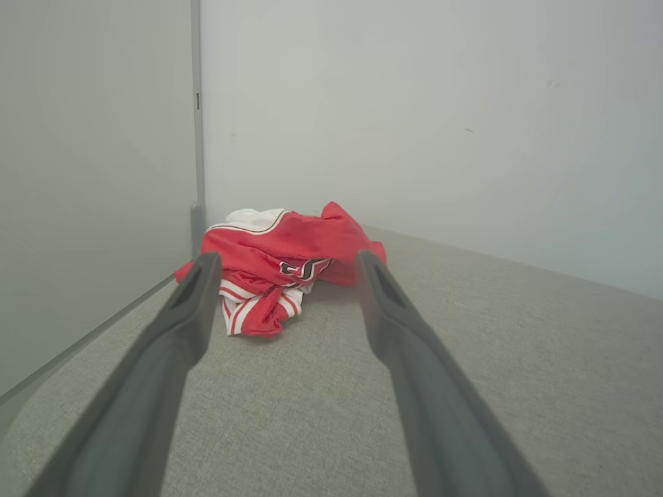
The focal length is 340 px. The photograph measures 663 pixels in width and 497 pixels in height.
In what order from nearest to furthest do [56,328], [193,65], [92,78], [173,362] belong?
[173,362] → [92,78] → [56,328] → [193,65]

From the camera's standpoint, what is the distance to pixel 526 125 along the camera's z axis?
0.598 m

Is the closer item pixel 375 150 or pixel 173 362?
pixel 173 362

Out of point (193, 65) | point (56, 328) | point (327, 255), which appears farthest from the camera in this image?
point (193, 65)

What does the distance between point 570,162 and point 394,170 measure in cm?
29.9

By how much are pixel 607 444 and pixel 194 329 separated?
0.314 metres

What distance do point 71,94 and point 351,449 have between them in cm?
64.2

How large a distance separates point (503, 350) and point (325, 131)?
0.551 m

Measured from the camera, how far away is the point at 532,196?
2.095 feet

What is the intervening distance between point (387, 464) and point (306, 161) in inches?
25.31

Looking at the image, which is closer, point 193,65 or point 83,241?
point 83,241

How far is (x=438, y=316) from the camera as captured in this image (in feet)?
1.186

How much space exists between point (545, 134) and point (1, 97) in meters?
0.844

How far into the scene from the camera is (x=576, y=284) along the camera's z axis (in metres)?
0.468

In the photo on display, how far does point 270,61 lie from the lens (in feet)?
2.300

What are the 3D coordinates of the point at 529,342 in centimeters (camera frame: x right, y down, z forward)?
(18.9, 9.1, 34.1)

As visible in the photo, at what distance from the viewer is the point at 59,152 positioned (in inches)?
19.82

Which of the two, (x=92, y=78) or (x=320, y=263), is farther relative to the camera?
(x=92, y=78)

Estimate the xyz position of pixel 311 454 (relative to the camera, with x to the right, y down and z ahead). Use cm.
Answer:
(-1.4, 14.0, 23.0)

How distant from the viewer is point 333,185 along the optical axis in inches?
30.01

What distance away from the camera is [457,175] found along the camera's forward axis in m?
0.667

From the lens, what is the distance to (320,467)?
0.224 meters

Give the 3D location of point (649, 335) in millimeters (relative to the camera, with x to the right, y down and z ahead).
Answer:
(337, 92, 376)
